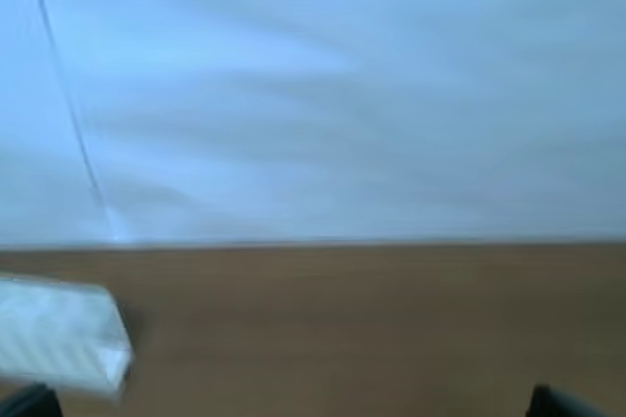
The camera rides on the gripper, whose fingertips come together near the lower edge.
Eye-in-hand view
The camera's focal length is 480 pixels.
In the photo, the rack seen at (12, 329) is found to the left of the gripper.
